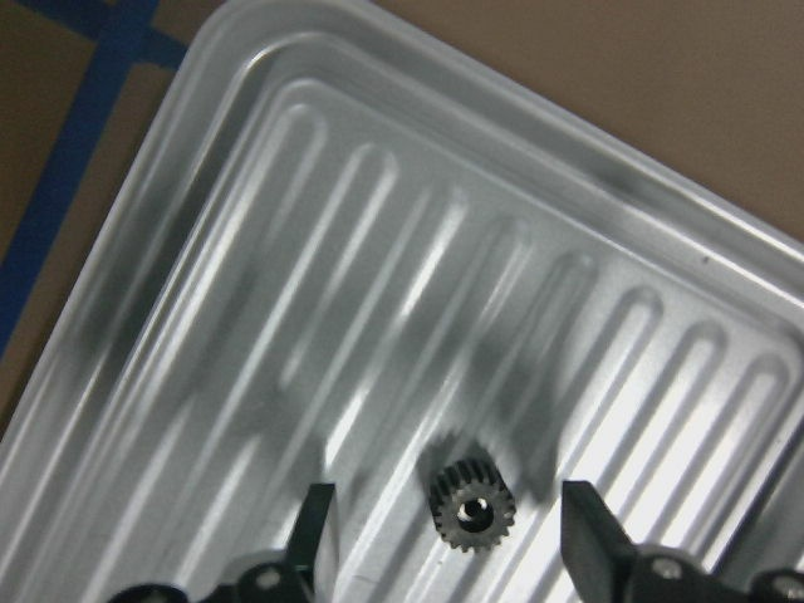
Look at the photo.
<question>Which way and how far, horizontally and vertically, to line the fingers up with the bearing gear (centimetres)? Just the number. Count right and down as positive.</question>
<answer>[0.6, -0.5]</answer>
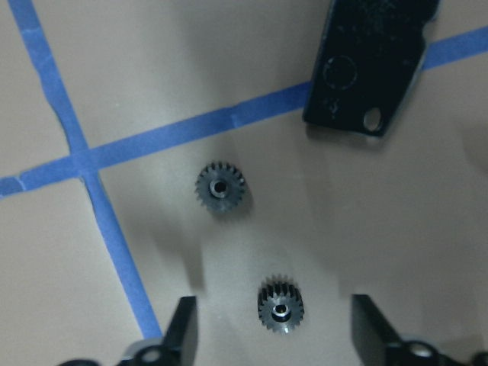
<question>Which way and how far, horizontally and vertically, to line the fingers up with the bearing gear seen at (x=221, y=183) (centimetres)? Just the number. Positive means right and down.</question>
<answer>[-2.3, -5.8]</answer>
